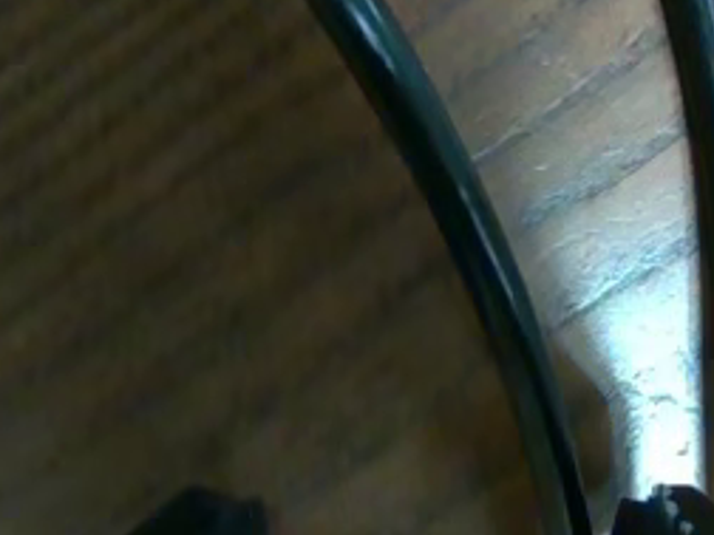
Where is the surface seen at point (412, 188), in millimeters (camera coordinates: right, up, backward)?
(6, 8, -92)

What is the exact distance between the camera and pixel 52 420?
0.10 meters

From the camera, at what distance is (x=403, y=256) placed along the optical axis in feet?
0.31

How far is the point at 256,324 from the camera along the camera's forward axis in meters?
0.09

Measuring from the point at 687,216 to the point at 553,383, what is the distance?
0.02 metres

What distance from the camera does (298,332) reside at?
9.5 centimetres

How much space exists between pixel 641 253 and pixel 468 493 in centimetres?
3.2

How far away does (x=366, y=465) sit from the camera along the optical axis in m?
0.10

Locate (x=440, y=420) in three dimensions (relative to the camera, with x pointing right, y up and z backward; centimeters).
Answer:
(0.9, -1.6, -9.8)

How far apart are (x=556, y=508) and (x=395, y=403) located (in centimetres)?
2.1

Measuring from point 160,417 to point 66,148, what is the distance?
0.03 meters

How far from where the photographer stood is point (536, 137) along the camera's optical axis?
91 millimetres

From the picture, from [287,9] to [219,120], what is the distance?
1.2 centimetres

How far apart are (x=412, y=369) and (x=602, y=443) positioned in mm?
23

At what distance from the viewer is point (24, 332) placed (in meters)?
0.09

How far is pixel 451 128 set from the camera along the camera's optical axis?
91mm

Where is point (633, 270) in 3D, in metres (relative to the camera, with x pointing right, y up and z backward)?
(0.029, 0.000, -0.095)

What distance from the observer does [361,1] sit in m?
0.09
